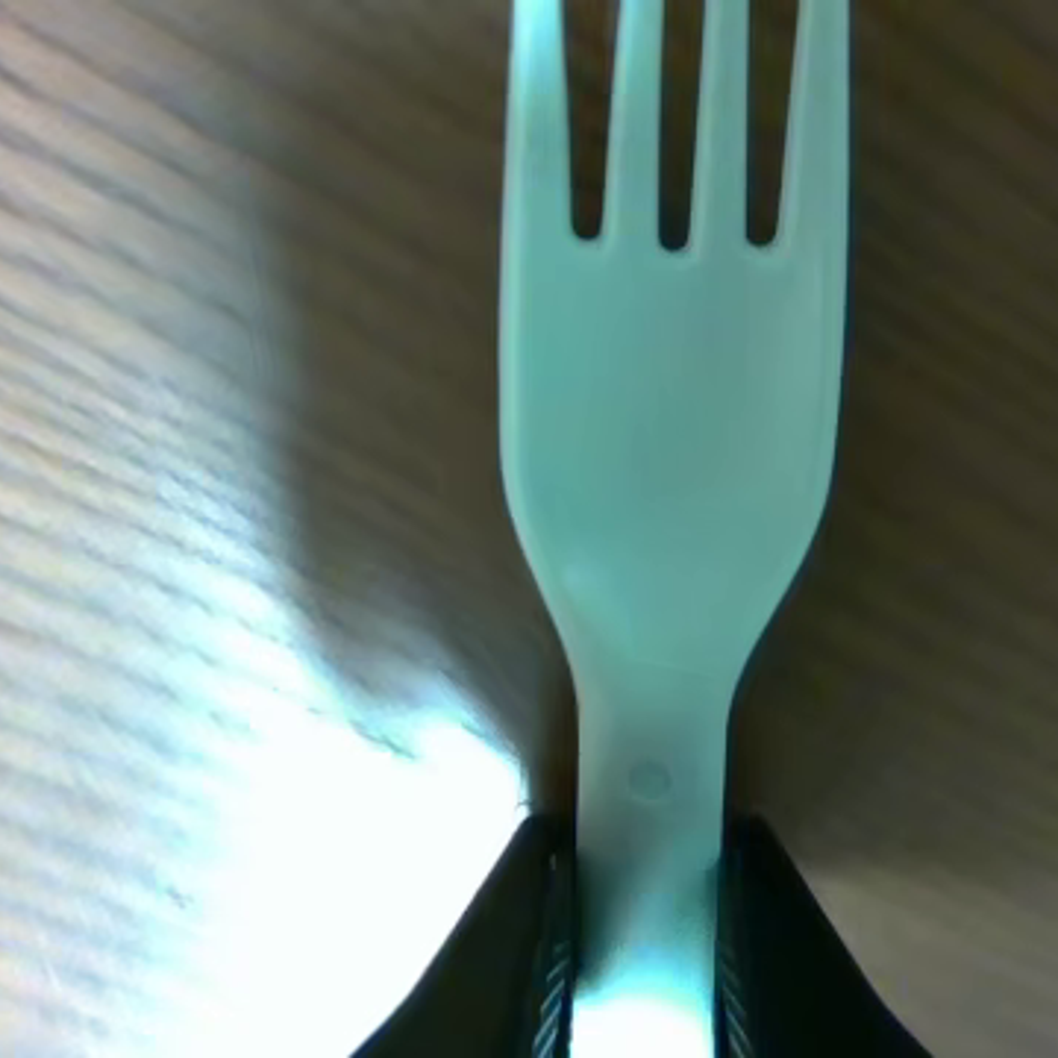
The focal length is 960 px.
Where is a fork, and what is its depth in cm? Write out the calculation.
Position in the image: (668, 342)
Edges: (516, 521), (812, 529)
Span in the image = sqrt((812 - 516)^2 + (529 - 521)^2) = 296 px
Real span: about 2.4 cm
Depth = focal length * real span / span in the image = 960 * 2.4 / 296 = 7.8 cm
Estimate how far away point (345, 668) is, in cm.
9.0
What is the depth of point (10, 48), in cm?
6.8
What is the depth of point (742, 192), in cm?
6.9
